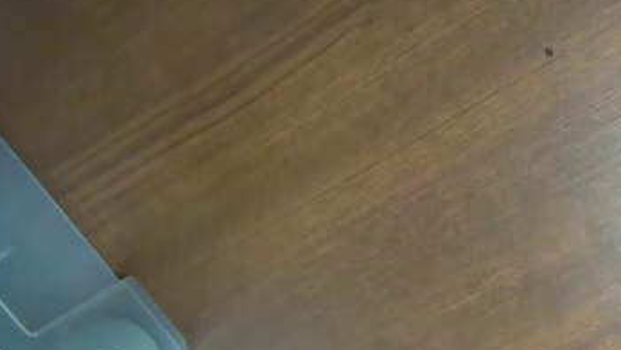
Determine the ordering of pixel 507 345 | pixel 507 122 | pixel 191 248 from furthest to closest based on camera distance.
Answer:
pixel 191 248 > pixel 507 345 > pixel 507 122

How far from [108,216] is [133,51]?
4.37 inches

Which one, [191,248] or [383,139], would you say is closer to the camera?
[383,139]

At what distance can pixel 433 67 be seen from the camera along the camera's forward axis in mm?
340

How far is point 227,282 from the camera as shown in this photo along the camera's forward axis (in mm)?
404

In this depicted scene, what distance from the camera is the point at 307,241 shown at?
384mm

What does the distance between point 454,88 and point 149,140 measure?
195mm

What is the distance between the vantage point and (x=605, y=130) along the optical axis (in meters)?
0.326

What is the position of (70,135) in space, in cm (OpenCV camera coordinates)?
(-15.0, -2.5, 40.2)

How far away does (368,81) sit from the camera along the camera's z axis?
351mm

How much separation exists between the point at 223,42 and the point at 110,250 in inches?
6.41

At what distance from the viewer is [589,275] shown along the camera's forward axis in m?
0.349

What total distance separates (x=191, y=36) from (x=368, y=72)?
0.360 ft

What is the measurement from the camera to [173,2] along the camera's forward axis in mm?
365

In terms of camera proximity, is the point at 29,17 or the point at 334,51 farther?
the point at 29,17

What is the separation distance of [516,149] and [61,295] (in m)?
0.320

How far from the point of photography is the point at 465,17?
1.079ft

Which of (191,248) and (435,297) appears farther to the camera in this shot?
(191,248)

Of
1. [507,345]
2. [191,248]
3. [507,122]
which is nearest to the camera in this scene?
[507,122]

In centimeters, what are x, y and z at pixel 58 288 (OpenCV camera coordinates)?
(-16.8, 7.7, 42.7)

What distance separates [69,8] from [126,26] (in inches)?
1.44

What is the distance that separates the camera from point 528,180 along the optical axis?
343 mm

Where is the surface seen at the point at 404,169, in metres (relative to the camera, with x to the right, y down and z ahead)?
(0.059, -0.003, 0.359)
